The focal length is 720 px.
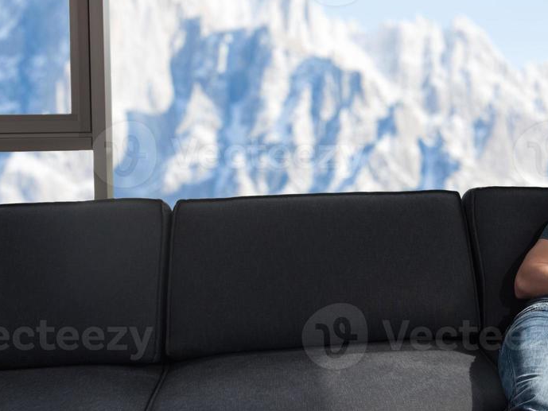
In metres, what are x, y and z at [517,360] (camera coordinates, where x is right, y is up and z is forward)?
(0.58, -0.37, 1.69)

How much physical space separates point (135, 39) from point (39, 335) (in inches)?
132

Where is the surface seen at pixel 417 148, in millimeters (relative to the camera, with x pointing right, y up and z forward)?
(985, 392, 4847)

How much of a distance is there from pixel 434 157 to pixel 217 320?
3145 mm

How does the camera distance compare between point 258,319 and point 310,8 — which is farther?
point 310,8

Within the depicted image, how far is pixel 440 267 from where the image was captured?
2.12m

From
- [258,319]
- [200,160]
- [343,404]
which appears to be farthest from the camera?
[200,160]

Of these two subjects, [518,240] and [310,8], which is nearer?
[518,240]

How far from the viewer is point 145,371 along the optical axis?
2031 millimetres

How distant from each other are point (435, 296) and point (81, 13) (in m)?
1.67

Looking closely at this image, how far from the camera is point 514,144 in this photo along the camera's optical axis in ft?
9.46

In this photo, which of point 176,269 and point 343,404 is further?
point 176,269

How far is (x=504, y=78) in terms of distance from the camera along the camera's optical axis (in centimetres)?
473

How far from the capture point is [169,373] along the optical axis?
202cm

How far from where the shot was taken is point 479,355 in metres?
1.94

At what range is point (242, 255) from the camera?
2.14 m

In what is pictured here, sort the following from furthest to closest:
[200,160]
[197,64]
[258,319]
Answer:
[197,64] → [200,160] → [258,319]

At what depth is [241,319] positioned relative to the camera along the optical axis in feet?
6.84

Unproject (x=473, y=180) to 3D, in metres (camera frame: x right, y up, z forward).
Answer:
(1.29, 0.16, 4.53)

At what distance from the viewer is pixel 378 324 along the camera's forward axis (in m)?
2.07

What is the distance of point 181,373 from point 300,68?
3232 mm

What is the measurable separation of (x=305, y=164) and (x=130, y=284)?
1825mm

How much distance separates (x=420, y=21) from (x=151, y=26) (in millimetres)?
1858
